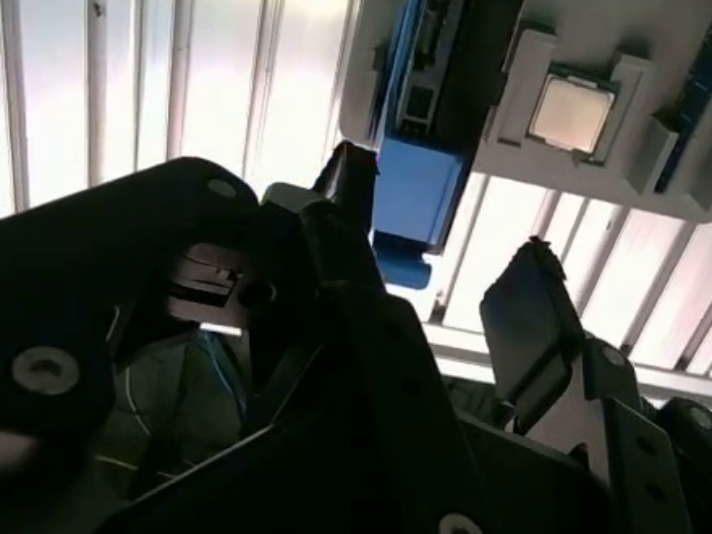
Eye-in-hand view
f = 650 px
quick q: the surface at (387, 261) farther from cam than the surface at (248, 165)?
Nope
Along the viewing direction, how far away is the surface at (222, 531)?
6.4 cm or so.
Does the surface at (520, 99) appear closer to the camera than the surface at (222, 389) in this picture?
Yep
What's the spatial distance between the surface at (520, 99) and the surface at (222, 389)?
They're about 127.1 cm apart.
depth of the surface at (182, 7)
30.4 cm.
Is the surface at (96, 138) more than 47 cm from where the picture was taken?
Nope
